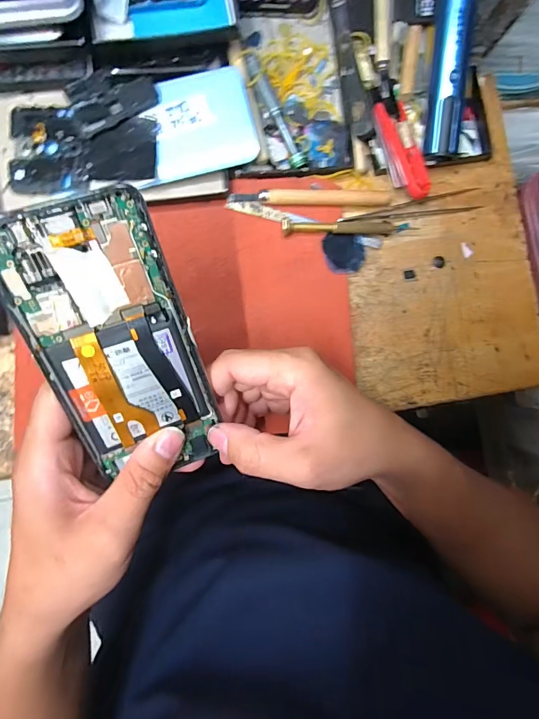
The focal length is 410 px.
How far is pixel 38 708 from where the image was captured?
251 mm

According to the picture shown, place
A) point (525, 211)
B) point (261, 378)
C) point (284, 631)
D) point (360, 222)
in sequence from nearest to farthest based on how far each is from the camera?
point (261, 378) → point (284, 631) → point (360, 222) → point (525, 211)

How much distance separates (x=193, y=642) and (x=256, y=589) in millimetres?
53

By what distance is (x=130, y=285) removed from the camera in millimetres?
201

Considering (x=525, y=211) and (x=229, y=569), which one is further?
(x=525, y=211)

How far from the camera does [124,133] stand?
29.4 centimetres

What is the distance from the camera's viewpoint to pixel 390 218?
0.332 metres

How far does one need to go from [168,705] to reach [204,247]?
302 mm

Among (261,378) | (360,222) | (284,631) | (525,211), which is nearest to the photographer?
(261,378)

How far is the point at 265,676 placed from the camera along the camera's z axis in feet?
0.876

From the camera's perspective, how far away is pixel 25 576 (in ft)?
0.713

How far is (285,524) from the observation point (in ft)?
1.238

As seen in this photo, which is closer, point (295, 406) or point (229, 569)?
point (295, 406)

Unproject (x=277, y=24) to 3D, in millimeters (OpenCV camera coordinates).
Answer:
(7, -283, 322)

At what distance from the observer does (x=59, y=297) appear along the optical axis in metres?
0.194

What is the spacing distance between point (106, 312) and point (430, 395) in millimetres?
260

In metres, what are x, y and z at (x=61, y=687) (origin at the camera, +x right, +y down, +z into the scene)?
(-0.126, 0.198, 0.266)

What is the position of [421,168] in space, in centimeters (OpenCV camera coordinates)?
(12.2, -15.4, 31.3)

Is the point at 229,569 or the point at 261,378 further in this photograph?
the point at 229,569

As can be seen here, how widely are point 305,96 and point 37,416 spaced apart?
0.308 metres

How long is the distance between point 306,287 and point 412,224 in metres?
0.109

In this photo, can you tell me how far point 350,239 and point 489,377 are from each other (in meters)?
0.166

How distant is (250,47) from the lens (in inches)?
12.23
